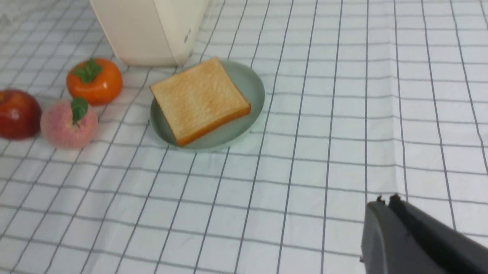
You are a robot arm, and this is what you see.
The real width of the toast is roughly 11.4 centimetres.
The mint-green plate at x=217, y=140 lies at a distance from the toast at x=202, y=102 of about 6.2 centimetres.
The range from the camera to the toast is 51.5 centimetres.
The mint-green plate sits 51.2 centimetres from the camera.
